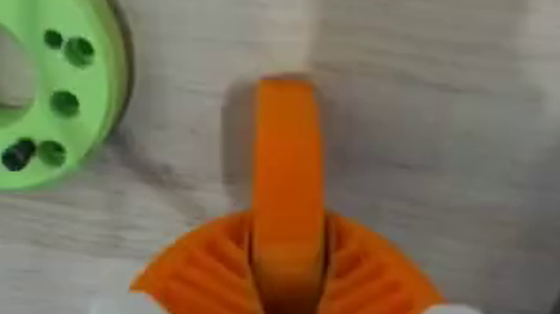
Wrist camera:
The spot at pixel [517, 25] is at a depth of 9.3 inches.
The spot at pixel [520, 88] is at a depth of 9.6 inches.
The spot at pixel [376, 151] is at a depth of 10.1 inches.
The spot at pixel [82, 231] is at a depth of 10.8 inches.
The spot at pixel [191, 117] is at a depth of 10.0 inches.
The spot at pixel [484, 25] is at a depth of 9.3 inches.
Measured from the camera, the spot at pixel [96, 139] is 9.3 inches away.
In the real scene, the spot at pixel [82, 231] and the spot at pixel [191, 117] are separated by 2.6 inches, point to point.
